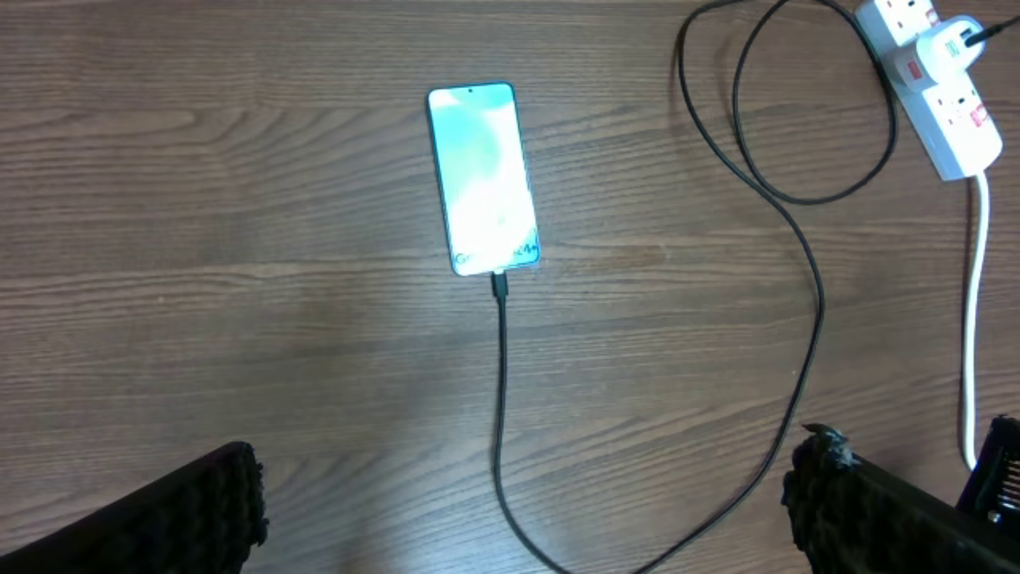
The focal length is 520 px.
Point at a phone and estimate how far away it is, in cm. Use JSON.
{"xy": [472, 110], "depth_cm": 43.7}
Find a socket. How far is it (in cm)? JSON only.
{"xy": [947, 112], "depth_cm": 50.8}
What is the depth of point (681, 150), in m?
0.482
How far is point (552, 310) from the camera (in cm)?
45.8
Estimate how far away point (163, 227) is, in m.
0.400
